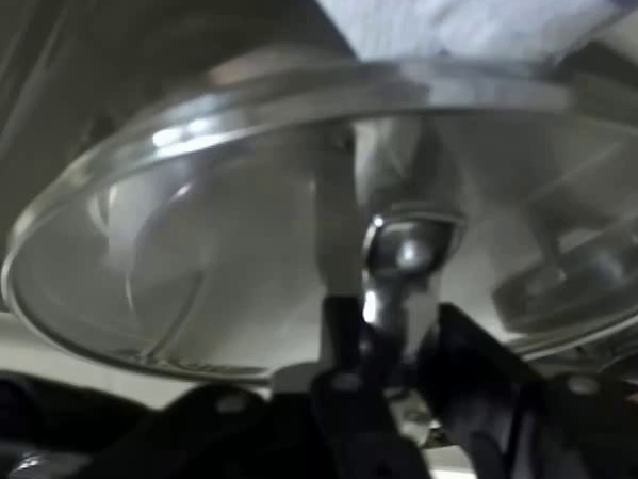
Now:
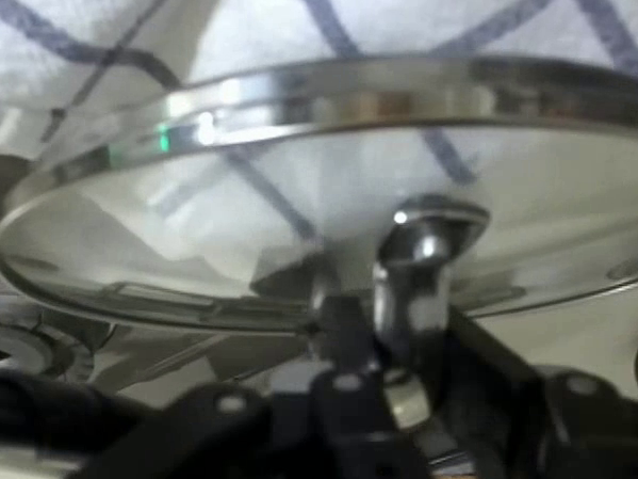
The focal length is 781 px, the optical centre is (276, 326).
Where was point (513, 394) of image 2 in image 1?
on the gripper
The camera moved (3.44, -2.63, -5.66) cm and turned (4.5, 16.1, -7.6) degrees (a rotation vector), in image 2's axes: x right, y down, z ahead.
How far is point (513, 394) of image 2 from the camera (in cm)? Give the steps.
In image 1: it moves with the camera, so can't triangulate
Depth ≈ 13.5 cm
